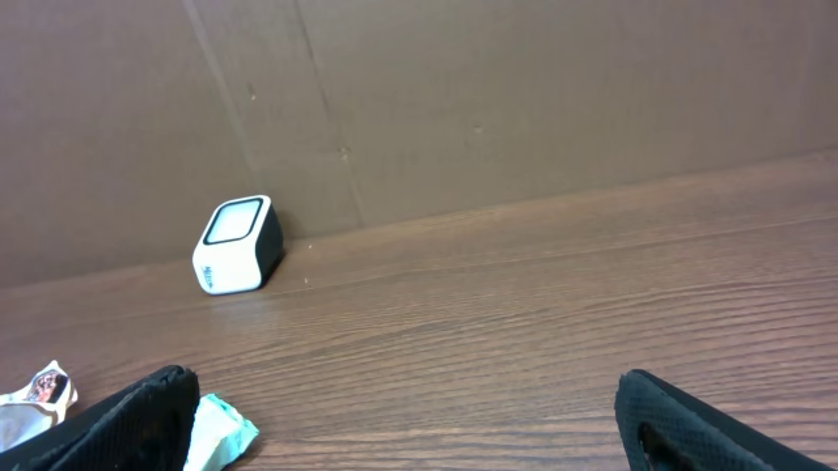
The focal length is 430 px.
Determine if the end effector, advanced 7.4 centimetres along its pointing direction, would still be short of the teal packet.
Yes

Looking at the image, does the teal packet sit to the right of the end effector?
No

In the eye-in-hand camera, how far vertically is the teal packet from the gripper's approach line? In cm, please.
From the hand camera's perspective, the teal packet is offset from the gripper centerline by 18.5 centimetres down.

